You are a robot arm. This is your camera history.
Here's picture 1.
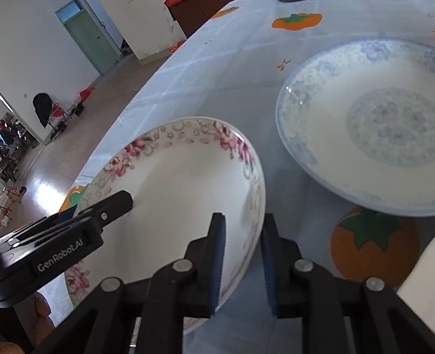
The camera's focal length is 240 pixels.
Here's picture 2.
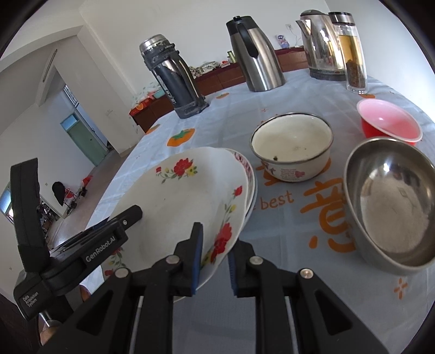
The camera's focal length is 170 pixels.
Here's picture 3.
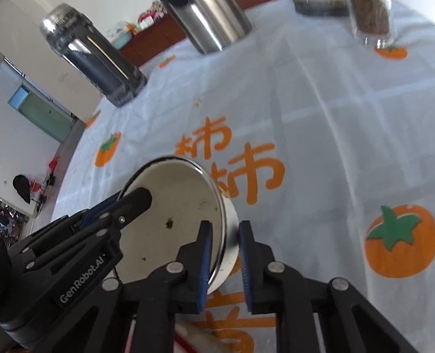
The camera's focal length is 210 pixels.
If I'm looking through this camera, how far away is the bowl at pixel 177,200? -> 16.8 cm
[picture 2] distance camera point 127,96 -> 256.0 cm
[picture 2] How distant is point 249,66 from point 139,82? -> 286.3 cm
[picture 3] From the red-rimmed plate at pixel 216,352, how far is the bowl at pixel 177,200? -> 12.8 cm
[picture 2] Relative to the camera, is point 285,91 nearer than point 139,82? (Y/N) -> Y
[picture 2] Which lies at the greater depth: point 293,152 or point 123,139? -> Point 123,139
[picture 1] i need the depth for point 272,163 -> 17.3 cm
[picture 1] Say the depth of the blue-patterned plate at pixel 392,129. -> 13.2 cm
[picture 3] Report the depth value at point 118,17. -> 185.8 cm
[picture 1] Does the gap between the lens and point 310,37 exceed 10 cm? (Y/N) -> Y
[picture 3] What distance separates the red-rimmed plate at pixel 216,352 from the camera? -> 12.0 cm
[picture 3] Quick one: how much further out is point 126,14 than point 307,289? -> 178.2 cm
